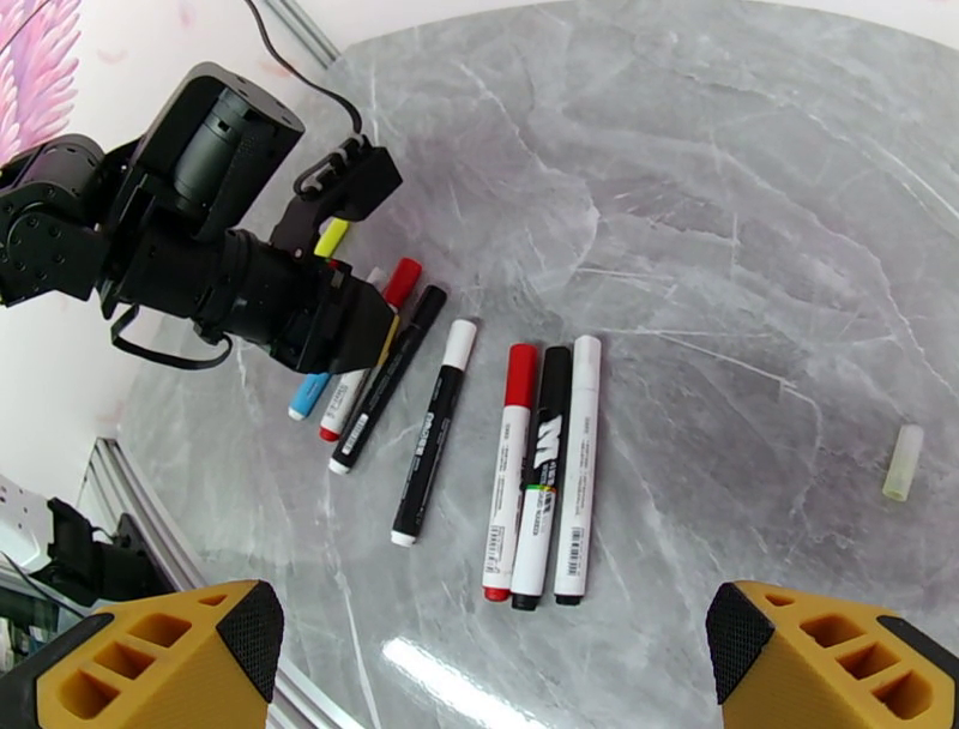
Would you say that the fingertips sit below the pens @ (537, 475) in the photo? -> yes
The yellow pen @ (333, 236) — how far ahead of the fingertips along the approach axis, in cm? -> ~38.5 cm
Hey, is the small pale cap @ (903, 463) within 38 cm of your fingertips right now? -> yes
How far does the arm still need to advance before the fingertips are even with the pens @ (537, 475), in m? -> ~0.148 m
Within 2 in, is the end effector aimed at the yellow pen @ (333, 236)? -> no
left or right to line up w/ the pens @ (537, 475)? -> right
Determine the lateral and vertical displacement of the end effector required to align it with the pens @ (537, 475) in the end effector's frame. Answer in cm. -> 2.1 cm to the right, then 8.4 cm down
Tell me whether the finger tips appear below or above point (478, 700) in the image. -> above
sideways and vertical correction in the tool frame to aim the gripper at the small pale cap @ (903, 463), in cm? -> 20.4 cm to the right, then 4.2 cm down
